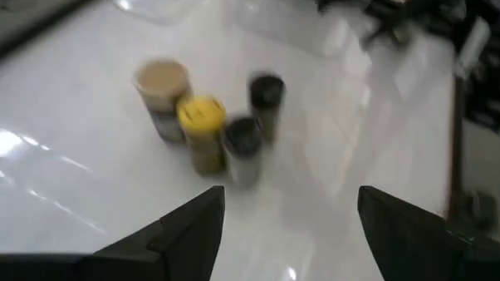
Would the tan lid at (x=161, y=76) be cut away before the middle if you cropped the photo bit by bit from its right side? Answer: No
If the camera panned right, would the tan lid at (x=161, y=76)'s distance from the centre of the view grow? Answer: Yes
